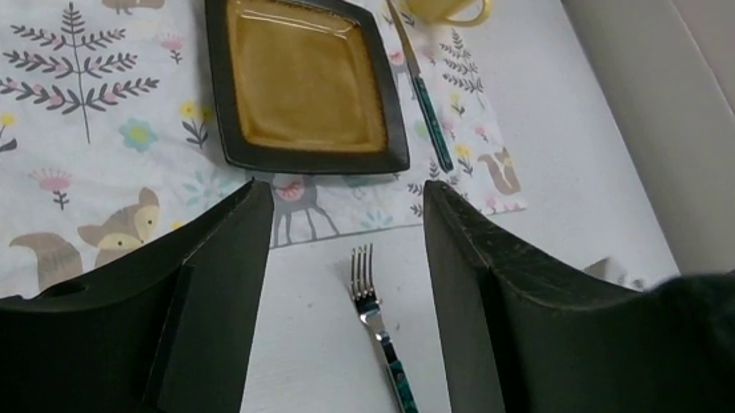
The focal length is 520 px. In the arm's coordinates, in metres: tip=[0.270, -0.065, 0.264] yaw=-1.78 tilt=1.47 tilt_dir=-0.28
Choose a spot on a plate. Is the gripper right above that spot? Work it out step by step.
Plate: pixel (308, 72)
Spot straight below the gripper: (133, 336)
Offset right in the picture ≈ 0.106 m
Offset up in the picture ≈ 0.253 m
Picture right, in the arm's axes = (cos(yaw), sin(yaw)) = (cos(-1.78), sin(-1.78)) = (-0.208, -0.978)
Picture up, in the arm's axes = (-sin(yaw), cos(yaw)) = (0.978, -0.208)
Move = offset right · picture right + offset up · picture up = 0.106 · (-0.208, -0.978) + 0.253 · (0.978, -0.208) = (0.225, -0.156) m
Goal = tip + move = (0.270, -0.065) + (0.225, -0.156) = (0.495, -0.221) m
Distance to move = √(0.225² + (-0.156)²) = 0.274 m
Lined up (within 0.02 m)? 0.274 ≥ 0.02, so no
